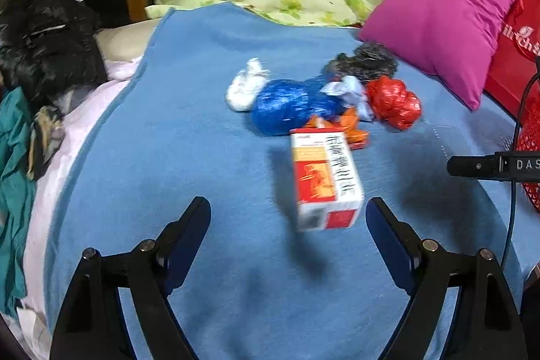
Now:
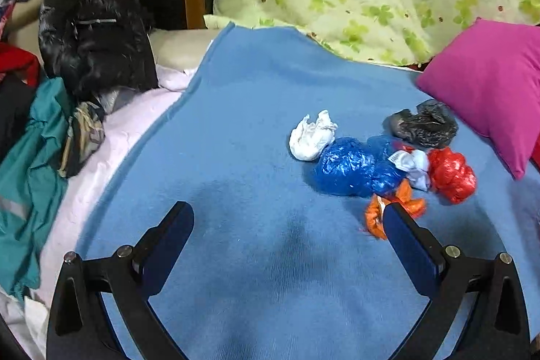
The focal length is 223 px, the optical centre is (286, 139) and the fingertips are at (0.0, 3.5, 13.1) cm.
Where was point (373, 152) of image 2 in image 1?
[305, 85]
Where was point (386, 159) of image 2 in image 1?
[319, 90]
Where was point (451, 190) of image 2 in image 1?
[396, 116]
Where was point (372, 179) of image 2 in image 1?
[306, 110]
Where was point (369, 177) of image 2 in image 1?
[303, 108]
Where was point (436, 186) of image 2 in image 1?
[379, 114]
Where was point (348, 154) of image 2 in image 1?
[279, 90]
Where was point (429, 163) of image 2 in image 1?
[367, 93]
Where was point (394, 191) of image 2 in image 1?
[332, 120]
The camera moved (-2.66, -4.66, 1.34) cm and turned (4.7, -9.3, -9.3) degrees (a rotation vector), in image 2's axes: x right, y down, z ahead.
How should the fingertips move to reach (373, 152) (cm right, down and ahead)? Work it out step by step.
Same point in image 1: (305, 85)
Lens distortion: small
Corrected for the turn = (305, 85) rotated by (-4.7, 9.3, 9.3) degrees = (349, 109)
Parallax in y = 109 - 152 = -43 px
Pixels from centre = 109 - 139 = -30 px
Depth = (focal length · move down - pixels from centre · move ahead) / parallax = (223 · (-4.66) - (-30) · 1.34) / (-43) = (-1039.18 - (-40.2)) / (-43) = -998.98 / (-43) = 23.2 cm
Right of the camera ≈ 9.5 cm
Down from the camera ≈ 1.4 cm
From the fingertips = (right, down, depth) - fingertips = (9.5, 1.4, 23.2) - (0.0, 3.5, 13.1) = (9.5, -2.1, 10.1) cm
Between the fingers? no
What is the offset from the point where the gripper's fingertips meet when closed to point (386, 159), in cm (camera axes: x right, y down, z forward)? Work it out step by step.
Same point in image 1: (319, 90)
Lens distortion: small
Corrected for the turn = (319, 90) rotated by (-4.7, 9.3, 9.3) degrees = (363, 116)
Parallax in y = 116 - 159 = -43 px
Pixels from centre = 116 - 139 = -23 px
Depth = (focal length · move down - pixels from centre · move ahead) / parallax = (223 · (-4.66) - (-23) · 1.34) / (-43) = (-1039.18 - (-30.82)) / (-43) = -1008.36 / (-43) = 23.5 cm
Right of the camera ≈ 11.3 cm
Down from the camera ≈ 2.2 cm
From the fingertips = (right, down, depth) - fingertips = (11.3, 2.2, 23.5) - (0.0, 3.5, 13.1) = (11.3, -1.3, 10.4) cm
Between the fingers? no
